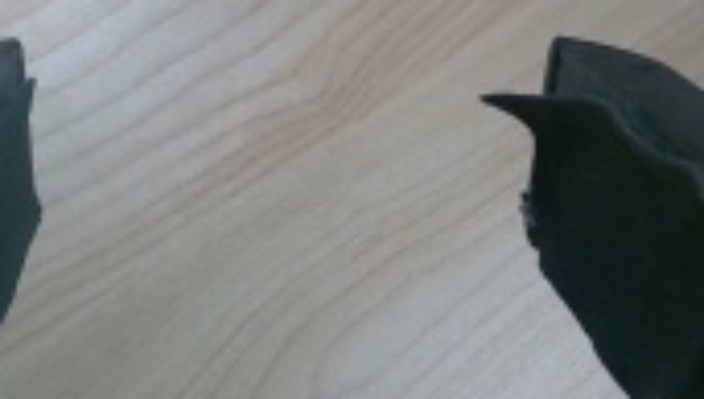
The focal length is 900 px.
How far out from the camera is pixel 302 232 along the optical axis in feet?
0.69

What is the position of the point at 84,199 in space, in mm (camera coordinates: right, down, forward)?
(-61, 0, 196)

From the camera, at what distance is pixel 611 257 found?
0.10 m

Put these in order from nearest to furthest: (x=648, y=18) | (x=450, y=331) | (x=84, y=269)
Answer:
(x=84, y=269)
(x=450, y=331)
(x=648, y=18)

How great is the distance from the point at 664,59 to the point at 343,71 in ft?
0.31

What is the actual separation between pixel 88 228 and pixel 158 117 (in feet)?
0.10

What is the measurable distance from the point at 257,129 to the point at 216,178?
1.7cm

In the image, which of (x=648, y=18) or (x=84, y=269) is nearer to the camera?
(x=84, y=269)

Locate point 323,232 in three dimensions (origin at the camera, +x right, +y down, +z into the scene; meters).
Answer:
(-0.008, 0.007, 0.211)

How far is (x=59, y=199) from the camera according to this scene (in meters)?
0.19

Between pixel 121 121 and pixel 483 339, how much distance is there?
0.322 feet

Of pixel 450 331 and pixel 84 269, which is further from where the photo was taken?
pixel 450 331

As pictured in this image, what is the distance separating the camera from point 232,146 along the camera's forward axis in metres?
0.21

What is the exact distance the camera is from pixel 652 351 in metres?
0.09

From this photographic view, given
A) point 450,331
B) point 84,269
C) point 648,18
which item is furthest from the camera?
point 648,18

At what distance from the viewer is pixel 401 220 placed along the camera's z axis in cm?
21.8

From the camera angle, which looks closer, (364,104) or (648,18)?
(364,104)

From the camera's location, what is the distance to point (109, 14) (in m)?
0.21

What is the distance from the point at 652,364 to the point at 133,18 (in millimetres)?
159

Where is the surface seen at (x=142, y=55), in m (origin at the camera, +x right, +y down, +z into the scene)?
(-0.051, -0.035, 0.211)

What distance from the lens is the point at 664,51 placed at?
26.0 cm

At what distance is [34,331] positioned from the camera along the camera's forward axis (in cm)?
18.4

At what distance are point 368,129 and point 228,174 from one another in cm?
3.8
